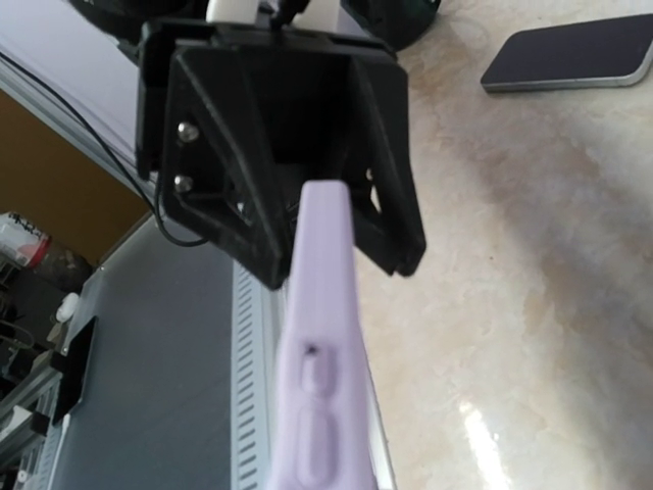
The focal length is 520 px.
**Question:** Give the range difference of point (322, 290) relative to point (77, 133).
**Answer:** -64.9 cm

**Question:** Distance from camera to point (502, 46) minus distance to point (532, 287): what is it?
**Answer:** 14.6 cm

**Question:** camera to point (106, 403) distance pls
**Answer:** 56.2 cm

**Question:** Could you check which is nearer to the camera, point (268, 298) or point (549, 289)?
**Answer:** point (549, 289)

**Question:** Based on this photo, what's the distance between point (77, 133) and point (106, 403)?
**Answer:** 41.0 cm

